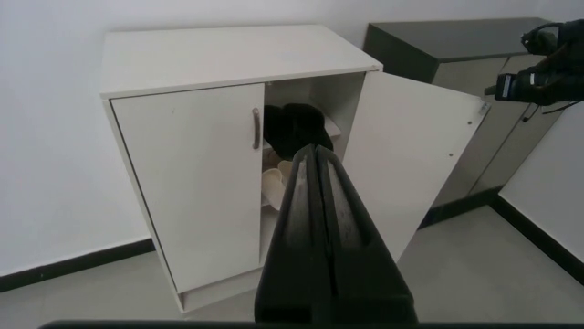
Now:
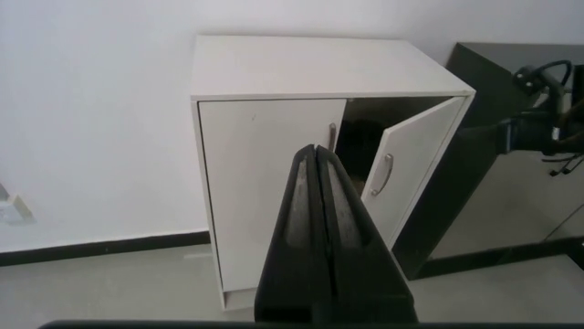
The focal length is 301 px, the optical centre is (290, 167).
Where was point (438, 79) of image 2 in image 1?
[350, 56]
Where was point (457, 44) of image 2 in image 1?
[369, 24]
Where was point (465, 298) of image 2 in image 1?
[410, 257]
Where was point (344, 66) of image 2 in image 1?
[261, 52]
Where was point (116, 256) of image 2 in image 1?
[55, 280]
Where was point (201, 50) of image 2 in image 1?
[111, 48]
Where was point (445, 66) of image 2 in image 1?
[360, 45]
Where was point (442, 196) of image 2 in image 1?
hidden
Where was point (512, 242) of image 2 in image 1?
[442, 201]
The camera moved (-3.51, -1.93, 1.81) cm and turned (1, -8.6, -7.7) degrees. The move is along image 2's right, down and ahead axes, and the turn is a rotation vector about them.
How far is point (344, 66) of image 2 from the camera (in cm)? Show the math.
Match in image 1: (261, 52)
Lens distortion: small
Corrected for the turn = (261, 52) rotated by (-1, 8.6, 7.7) degrees = (321, 58)
Shift in x = 321 - 344 = -23 px
Pixels from centre = 321 - 290 = 31 px
Depth = (focal length * move right - pixels from centre * move ahead) / shift = (301 * (-3.51) - 31 * 1.81) / (-23) = (-1056.51 - 56.11) / (-23) = -1112.62 / (-23) = 48.4 cm
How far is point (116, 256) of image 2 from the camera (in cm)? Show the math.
Match in image 1: (55, 280)
Lens distortion: small
Corrected for the turn = (55, 280) rotated by (-1, 8.6, 7.7) degrees = (108, 248)
Shift in x = 108 - 116 = -8 px, too small to triangulate
Depth by eye ≈ 90.6 cm
